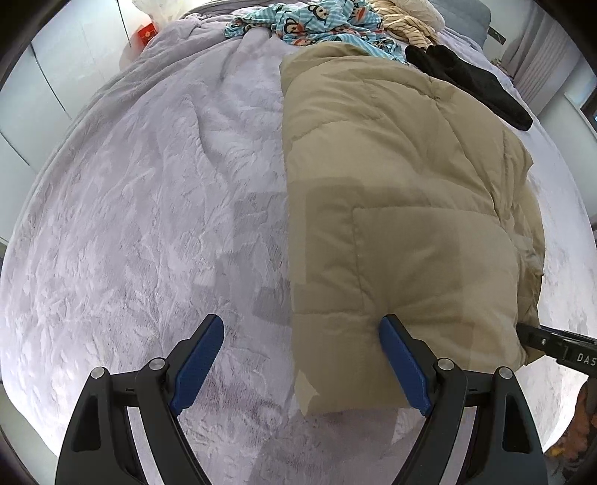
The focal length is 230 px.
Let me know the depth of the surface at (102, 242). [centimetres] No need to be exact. 20 centimetres
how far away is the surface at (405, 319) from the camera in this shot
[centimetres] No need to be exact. 12 centimetres
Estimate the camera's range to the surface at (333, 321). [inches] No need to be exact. 5 inches
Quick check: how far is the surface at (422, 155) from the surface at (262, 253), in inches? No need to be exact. 6 inches
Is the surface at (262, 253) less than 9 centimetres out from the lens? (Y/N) N
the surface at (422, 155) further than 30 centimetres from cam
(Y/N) N
